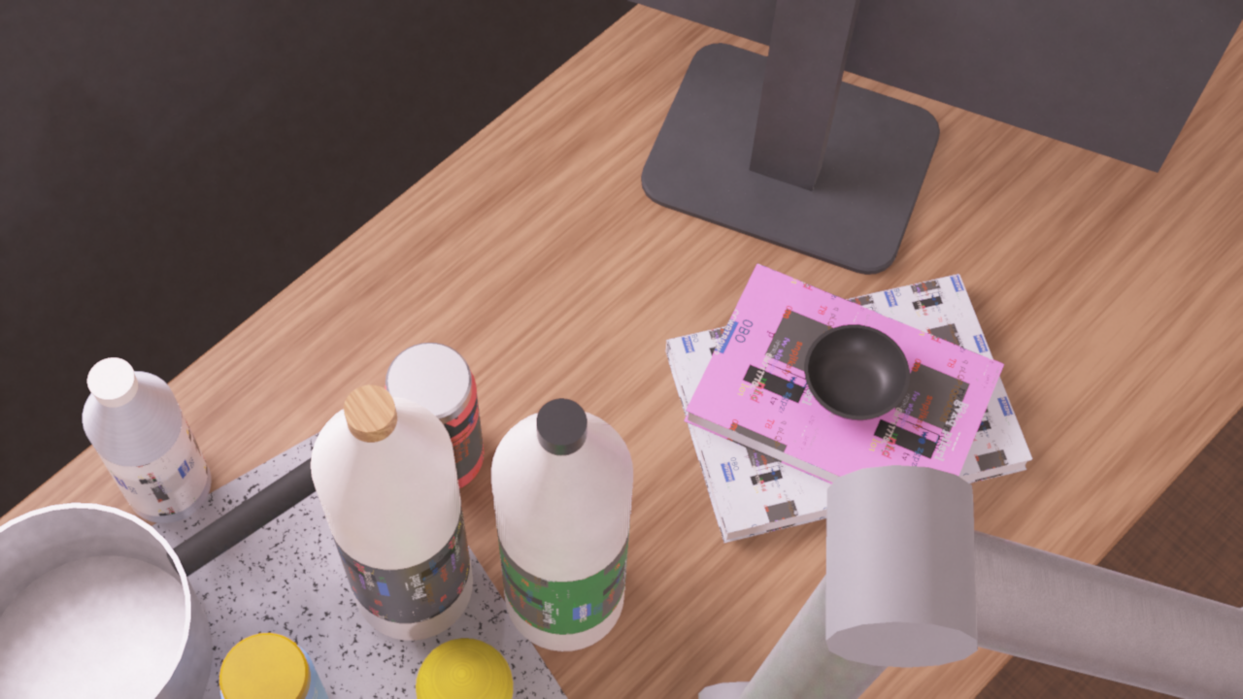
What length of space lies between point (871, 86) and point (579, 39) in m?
0.528

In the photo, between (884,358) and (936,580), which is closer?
(936,580)

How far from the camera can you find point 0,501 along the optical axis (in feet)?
5.569

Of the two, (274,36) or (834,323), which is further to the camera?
(274,36)

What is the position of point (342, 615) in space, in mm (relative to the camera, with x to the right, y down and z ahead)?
(-204, 194, 1295)

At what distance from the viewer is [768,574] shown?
131.8cm

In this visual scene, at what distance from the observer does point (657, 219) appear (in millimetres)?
1451

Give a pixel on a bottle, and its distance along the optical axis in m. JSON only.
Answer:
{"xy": [563, 524], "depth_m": 1.072}

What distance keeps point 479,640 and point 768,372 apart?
301 millimetres

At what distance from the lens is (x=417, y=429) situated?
107.0cm

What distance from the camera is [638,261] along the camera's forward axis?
56.44 inches

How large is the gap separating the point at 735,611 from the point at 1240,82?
656 mm

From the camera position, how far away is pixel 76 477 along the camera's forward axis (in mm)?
1339

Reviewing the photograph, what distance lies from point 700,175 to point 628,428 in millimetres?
232

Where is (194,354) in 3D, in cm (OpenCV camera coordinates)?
(-43.1, 0.5, 178.9)

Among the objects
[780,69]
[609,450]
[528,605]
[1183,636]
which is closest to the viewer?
[1183,636]

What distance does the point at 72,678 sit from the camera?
4.153 feet

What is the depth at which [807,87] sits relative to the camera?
1336 millimetres
